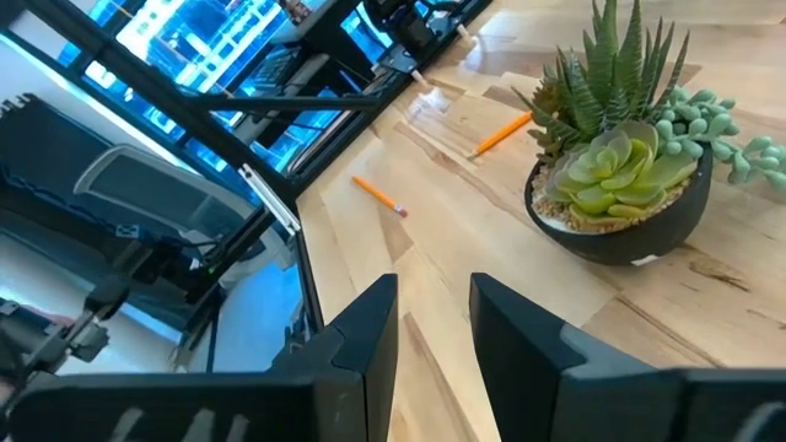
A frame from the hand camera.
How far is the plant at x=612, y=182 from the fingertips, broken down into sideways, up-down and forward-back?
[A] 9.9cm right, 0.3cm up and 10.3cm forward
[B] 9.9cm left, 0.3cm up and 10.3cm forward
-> [A] 9.9cm right, 0.3cm up and 10.3cm forward
